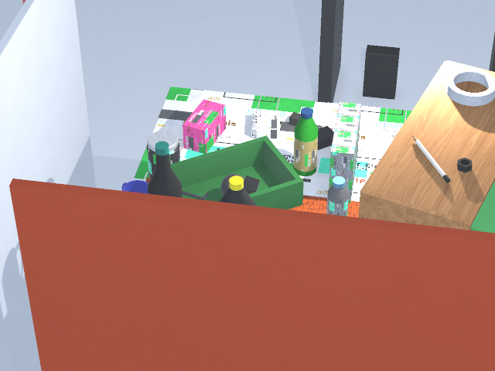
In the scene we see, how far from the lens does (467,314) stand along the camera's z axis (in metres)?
2.070

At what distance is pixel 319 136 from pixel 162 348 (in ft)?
3.084

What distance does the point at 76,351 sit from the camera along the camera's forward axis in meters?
2.324

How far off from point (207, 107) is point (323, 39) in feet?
4.062

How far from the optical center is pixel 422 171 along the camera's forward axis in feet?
7.274

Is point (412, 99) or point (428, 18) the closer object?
point (412, 99)

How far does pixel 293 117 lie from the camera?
309.2cm

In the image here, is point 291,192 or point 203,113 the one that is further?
point 203,113

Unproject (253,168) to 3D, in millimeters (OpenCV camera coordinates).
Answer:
(15, -44, 2963)

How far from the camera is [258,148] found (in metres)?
2.944

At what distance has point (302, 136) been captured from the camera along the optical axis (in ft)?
9.403

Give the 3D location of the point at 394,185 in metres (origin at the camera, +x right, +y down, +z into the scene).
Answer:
(0.273, -0.001, 2.186)

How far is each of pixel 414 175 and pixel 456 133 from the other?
164 millimetres

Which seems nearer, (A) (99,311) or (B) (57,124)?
(A) (99,311)

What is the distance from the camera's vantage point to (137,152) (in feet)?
13.860

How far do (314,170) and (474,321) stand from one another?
941 millimetres

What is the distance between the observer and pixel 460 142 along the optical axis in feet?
7.496
